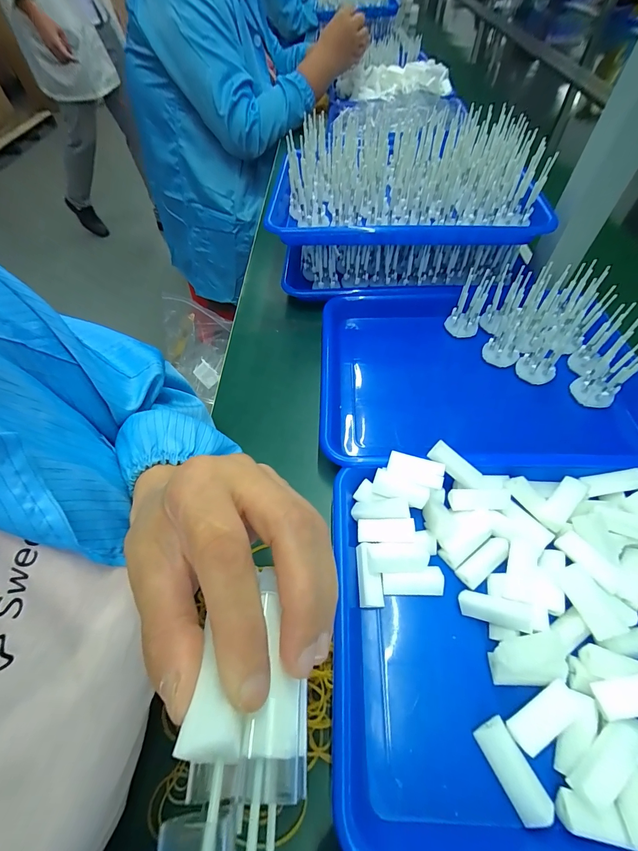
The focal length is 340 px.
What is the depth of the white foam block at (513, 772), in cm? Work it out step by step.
Edge pixels: (486, 722), (546, 828)
Real size ≈ 7.3 cm
Apparent size = √((546 − 486)² + (828 − 722)²) = 122 px
Depth = focal length × real size / apparent size = 340 × 7.3 / 122 = 20.3 cm
